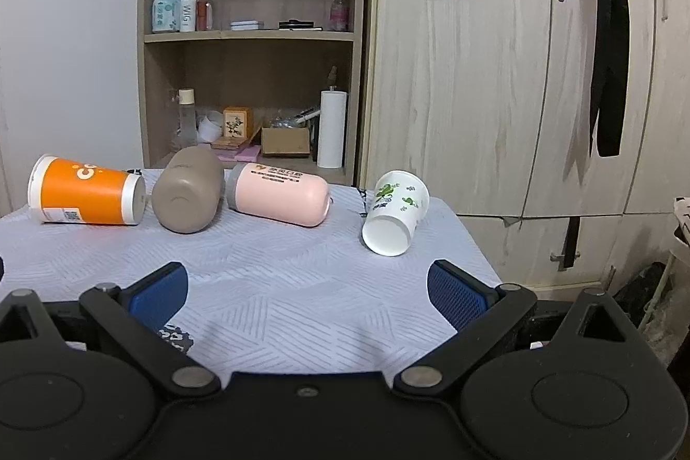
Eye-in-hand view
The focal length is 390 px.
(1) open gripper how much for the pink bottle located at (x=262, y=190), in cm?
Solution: 6.0 centimetres
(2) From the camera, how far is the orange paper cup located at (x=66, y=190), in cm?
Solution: 39.0 centimetres
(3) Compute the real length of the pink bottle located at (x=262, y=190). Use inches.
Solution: 4.9 inches
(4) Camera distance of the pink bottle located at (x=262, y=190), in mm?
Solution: 448 millimetres
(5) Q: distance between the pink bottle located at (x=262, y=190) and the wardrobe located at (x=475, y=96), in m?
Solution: 0.518 metres
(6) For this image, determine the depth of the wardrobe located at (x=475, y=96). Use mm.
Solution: 727 millimetres
